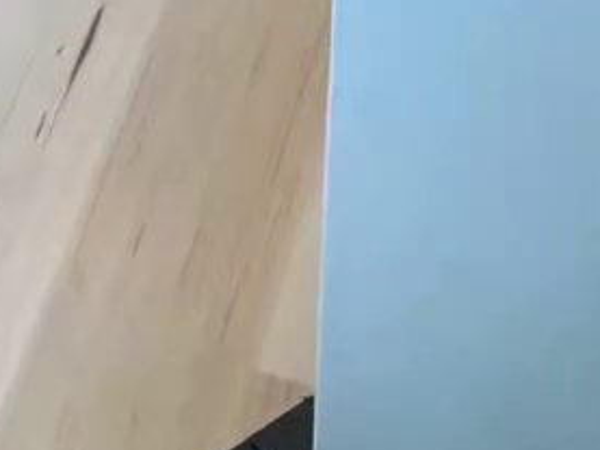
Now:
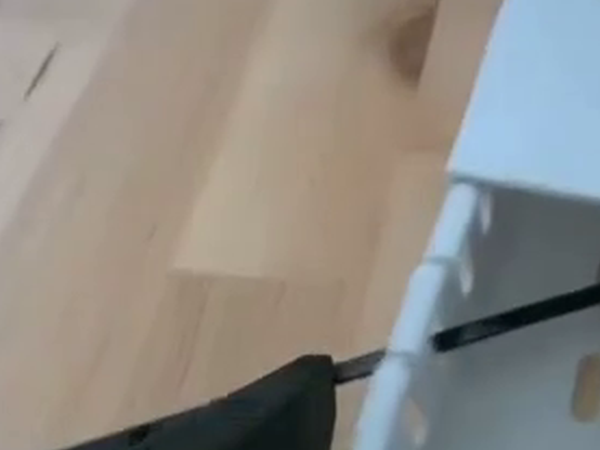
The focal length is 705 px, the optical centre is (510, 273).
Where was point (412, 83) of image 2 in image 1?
hidden
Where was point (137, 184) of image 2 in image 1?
[209, 234]
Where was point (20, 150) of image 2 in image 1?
[67, 166]
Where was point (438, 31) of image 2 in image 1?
out of view
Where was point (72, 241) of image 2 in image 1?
[135, 309]
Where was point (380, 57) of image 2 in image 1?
hidden
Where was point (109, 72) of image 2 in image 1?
[168, 54]
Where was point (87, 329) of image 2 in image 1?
[158, 440]
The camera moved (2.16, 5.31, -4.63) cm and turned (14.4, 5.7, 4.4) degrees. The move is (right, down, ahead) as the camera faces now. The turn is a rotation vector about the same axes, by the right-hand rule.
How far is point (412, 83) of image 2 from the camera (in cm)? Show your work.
Match in image 1: hidden, so can't triangulate
Depth ~ 18.3 cm
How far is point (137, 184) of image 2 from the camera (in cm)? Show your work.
Match in image 1: (209, 234)
Lens distortion: small
Without the rotation = (209, 234) rotated by (-14.4, -5.7, -4.4) degrees = (119, 444)
Shift in y = 444 - 184 = 260 px
Pixels from centre = 444 - 273 = 171 px
Depth = (focal length * move down - pixels from centre * move ahead) / shift = (705 * 5.31 - 171 * (-4.63)) / 260 = (3743.55 - (-791.73)) / 260 = 4535.28 / 260 = 17.4 cm
